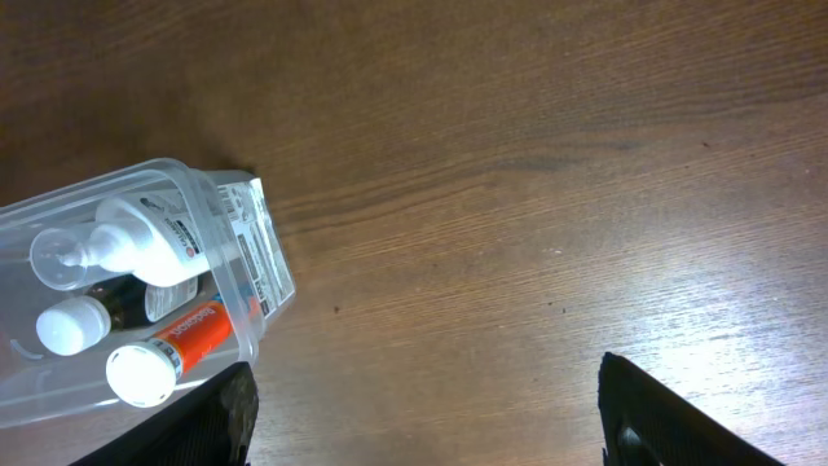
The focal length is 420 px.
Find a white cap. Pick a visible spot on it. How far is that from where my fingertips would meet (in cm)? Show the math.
Where the fingertips would meet: pixel (409, 385), depth ≈ 9.5 cm
White cap: pixel (73, 325), depth ≈ 23.2 cm
Ahead = object depth - fingertip depth = 23.2 - 9.5 = 13.7 cm
Right of the fingertips ≈ -18.8 cm
Down from the fingertips ≈ 1.8 cm
Straight-line distance = √(ahead² + right² + down²) = √(13.7² + (-18.8)² + 1.8²) = 23.3 cm
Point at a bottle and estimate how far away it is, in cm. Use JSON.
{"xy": [122, 304], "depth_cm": 26.3}
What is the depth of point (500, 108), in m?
0.29
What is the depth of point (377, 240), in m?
0.32
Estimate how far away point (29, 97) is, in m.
0.34
